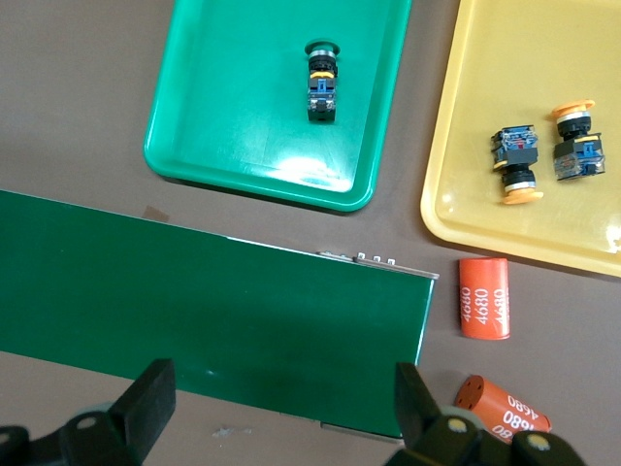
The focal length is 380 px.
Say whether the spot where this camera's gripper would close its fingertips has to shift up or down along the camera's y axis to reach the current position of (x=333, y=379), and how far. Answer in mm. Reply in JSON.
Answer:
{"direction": "down", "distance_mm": 73}

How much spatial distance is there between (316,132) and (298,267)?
163 mm

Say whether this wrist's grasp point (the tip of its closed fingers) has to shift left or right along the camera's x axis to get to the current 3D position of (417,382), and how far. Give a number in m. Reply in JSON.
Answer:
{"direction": "right", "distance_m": 0.047}

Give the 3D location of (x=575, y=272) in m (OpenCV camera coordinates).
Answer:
(0.289, 0.041, 0.408)

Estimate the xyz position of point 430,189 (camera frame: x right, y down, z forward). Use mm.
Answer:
(122, -47, 390)

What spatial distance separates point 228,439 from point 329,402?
147 mm

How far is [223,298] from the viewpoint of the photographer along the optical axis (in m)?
0.349

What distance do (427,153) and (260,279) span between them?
0.753 ft

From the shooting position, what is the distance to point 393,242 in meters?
0.415

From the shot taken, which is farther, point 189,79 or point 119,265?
point 189,79

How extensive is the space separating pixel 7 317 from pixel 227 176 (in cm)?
24.9

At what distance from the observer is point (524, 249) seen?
1.278ft

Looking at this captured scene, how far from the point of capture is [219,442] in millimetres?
411

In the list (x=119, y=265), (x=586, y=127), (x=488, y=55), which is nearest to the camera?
(x=119, y=265)

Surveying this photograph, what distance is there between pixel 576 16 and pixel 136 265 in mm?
540

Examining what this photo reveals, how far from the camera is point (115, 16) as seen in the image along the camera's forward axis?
0.432 meters

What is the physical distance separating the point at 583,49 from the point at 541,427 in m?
0.408

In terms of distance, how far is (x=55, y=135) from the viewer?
430mm

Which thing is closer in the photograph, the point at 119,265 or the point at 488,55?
the point at 119,265

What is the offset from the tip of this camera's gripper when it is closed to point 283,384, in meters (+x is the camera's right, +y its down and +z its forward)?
(-0.016, 0.078, 0.180)

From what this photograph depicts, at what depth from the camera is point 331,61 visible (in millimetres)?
392

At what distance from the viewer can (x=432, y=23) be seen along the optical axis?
0.420 meters

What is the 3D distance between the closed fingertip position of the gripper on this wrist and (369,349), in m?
0.198

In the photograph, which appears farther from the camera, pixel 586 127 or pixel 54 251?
pixel 586 127

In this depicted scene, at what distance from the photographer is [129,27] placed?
0.431 metres

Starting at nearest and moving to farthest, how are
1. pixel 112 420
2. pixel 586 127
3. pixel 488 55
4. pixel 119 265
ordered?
1. pixel 112 420
2. pixel 119 265
3. pixel 586 127
4. pixel 488 55

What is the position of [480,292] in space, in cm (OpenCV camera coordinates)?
(16.8, 5.8, 37.6)
